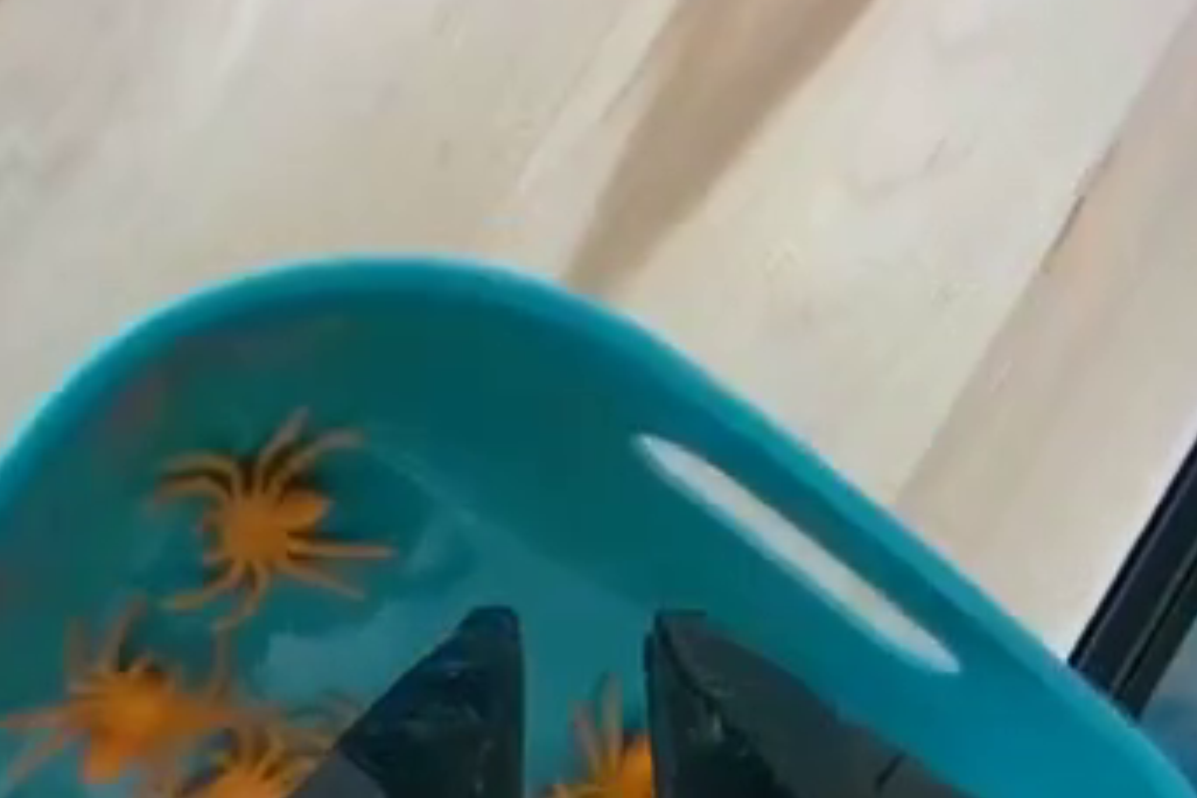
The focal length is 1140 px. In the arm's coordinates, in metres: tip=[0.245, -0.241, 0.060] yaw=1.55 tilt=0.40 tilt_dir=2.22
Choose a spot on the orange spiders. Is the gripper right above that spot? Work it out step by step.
Orange spiders: pixel (253, 516)
Going straight down, the gripper lands at: (423, 554)
Gap right in the picture ≈ -0.025 m
Gap up in the picture ≈ 0.007 m
Picture right, in the arm's axes = (cos(yaw), sin(yaw)) = (cos(1.55), sin(1.55)) = (0.021, 1.000)
Picture up, in the arm's axes = (-sin(yaw), cos(yaw)) = (-1.000, 0.021)
Move = gap right · picture right + gap up · picture up = -0.025 · (0.021, 1.000) + 0.007 · (-1.000, 0.021) = (-0.008, -0.025) m
Goal = tip + move = (0.245, -0.241) + (-0.008, -0.025) = (0.237, -0.266) m
Distance to move = √((-0.008)² + (-0.025)²) = 0.026 m
Lined up (within 0.02 m)? 0.026 ≥ 0.02, so no
